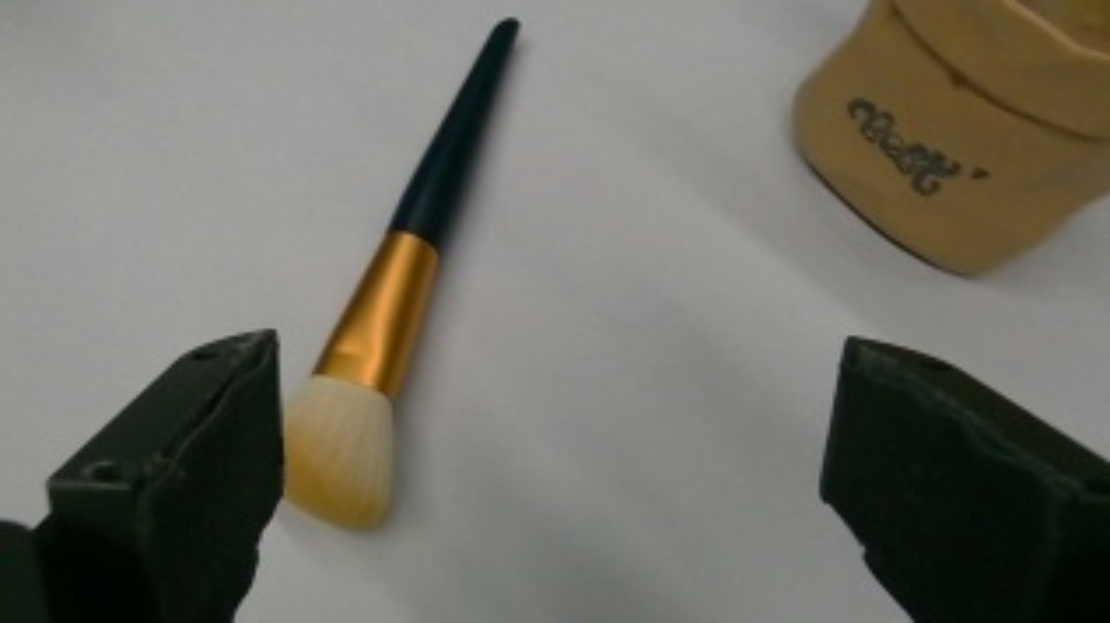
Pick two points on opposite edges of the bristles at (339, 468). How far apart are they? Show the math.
Physical size ≈ 3.5 cm
Edges: (339, 379), (339, 526)
Size in pixels = 526 − 379 = 147 px
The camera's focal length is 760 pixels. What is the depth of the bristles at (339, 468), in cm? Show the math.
Distance from the camera = focal length × physical size / size in pixels = 760 × 3.5 / 147 = 18.1 cm
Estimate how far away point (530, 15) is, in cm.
26.9
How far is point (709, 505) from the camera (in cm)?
18.3
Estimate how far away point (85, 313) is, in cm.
22.2
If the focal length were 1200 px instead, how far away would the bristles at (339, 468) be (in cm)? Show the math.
Distance from the camera = focal length × physical size / size in pixels = 1200 × 3.5 / 147 = 28.6 cm
